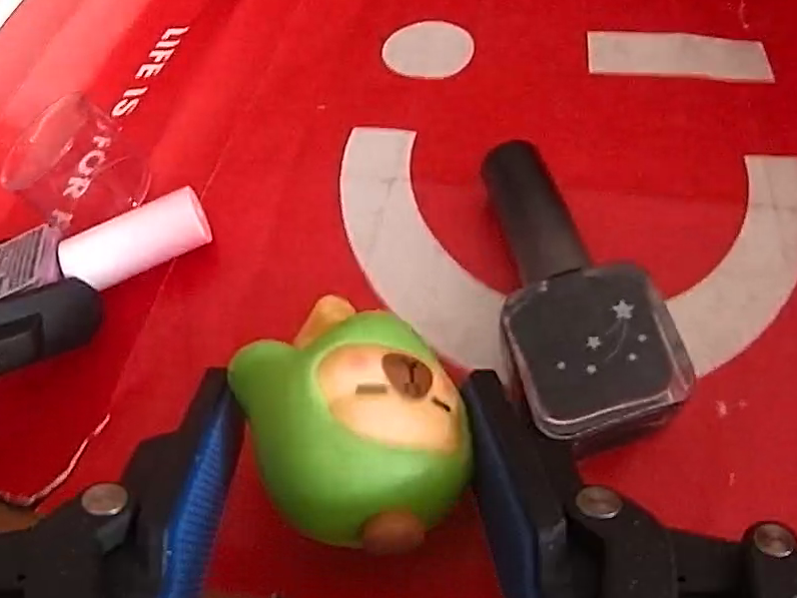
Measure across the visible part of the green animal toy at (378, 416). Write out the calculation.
Actual span ≈ 3.6 cm
Edges: (265, 486), (446, 375)
Apparent span = √((446 - 265)² + (486 - 375)²) = 212 px
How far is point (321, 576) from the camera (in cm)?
11.0
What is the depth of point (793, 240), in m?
0.13
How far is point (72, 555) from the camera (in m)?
0.06
